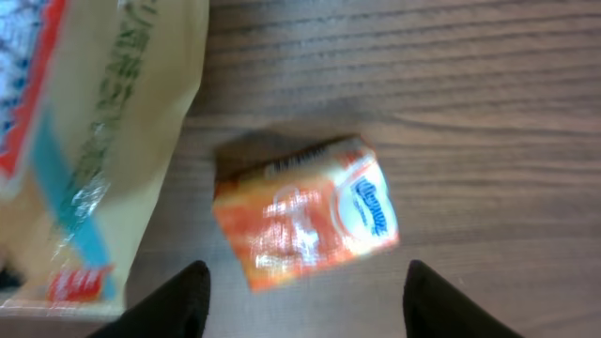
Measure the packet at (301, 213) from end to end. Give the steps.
Actual size ≈ 7.1 cm
Edges: (228, 240), (386, 184)
Size in the image = √((386 - 228)² + (240 - 184)²) = 168 px
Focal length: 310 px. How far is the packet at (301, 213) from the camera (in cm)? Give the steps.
Depth = focal length × actual size / size in the image = 310 × 7.1 / 168 = 13.1 cm
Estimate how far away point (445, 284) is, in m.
0.08
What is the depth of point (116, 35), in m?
0.08
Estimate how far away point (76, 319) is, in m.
0.17
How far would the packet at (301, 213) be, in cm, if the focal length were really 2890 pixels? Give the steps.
Depth = focal length × actual size / size in the image = 2890 × 7.1 / 168 = 122.1 cm
